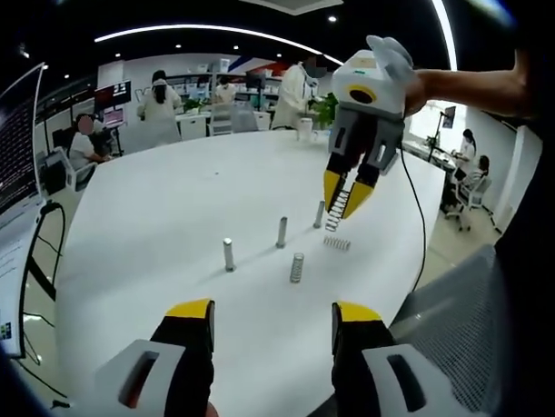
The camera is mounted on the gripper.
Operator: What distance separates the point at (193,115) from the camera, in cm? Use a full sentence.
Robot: From where the picture was taken, the point at (193,115) is about 272.5 centimeters away.
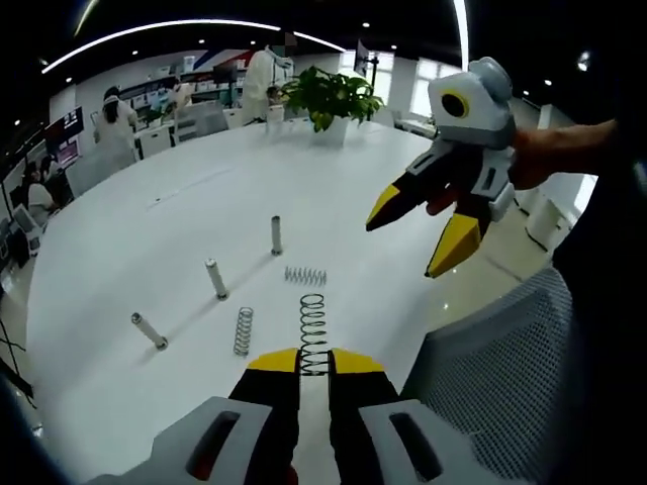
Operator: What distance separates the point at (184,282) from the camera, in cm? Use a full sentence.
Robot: From where the picture was taken, the point at (184,282) is about 24.5 centimeters away.
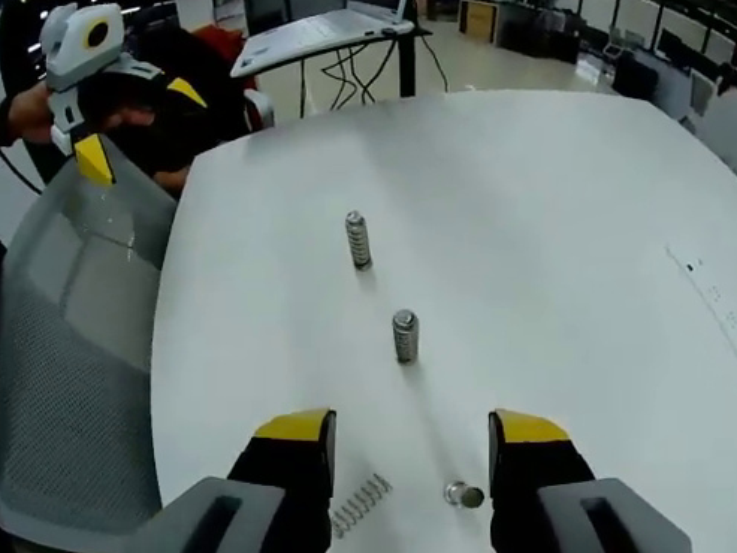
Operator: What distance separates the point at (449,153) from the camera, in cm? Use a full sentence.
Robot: From where the picture was taken, the point at (449,153) is about 38.1 centimeters away.
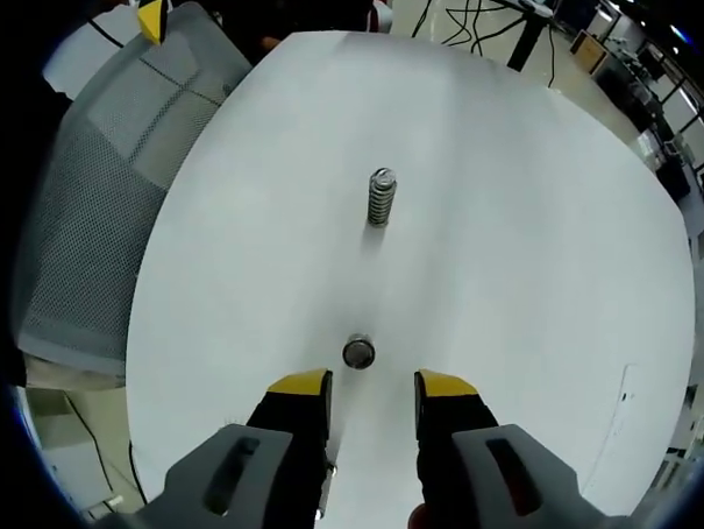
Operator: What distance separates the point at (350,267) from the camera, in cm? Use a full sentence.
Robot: From where the picture was taken, the point at (350,267) is about 17.7 centimeters away.
